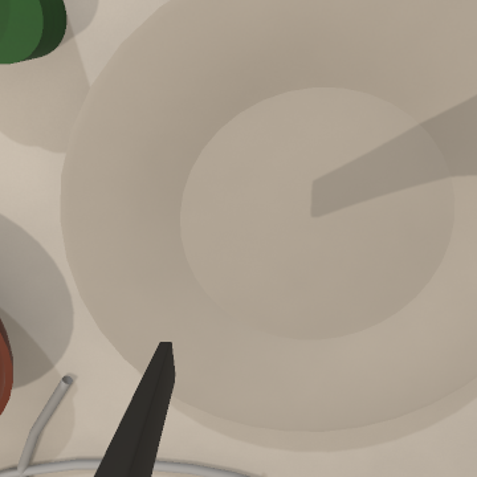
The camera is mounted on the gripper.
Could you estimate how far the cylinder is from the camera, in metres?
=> Approx. 0.148 m.
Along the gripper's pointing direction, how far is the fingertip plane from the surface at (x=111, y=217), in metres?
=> Approx. 0.061 m.
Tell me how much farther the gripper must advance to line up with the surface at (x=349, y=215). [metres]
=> Approx. 0.073 m.
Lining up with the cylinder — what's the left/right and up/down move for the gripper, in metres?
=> Left by 0.103 m, up by 0.081 m.
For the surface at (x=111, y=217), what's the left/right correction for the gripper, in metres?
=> Left by 0.082 m.
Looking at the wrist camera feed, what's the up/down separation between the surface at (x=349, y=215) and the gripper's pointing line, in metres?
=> Up by 0.012 m.
